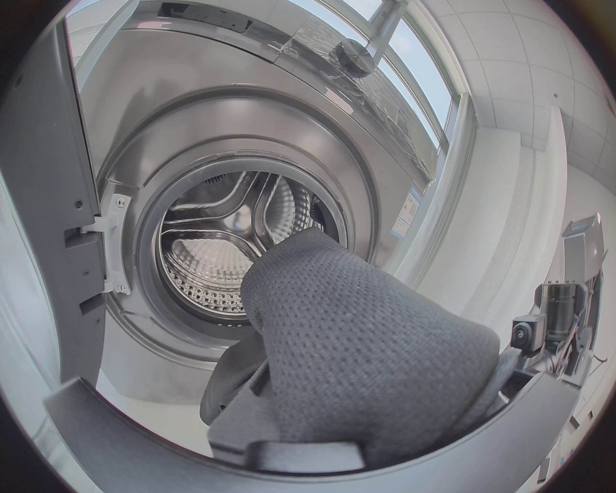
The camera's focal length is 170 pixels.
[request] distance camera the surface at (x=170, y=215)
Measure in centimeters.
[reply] Around 37.3 cm
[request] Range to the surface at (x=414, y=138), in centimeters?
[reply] Around 23.6 cm
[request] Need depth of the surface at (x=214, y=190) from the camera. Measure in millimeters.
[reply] Around 398 mm
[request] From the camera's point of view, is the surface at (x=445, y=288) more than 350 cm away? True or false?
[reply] False
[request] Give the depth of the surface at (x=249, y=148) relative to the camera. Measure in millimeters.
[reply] Around 160 mm
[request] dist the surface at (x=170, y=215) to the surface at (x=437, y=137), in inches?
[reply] Around 95.8 in
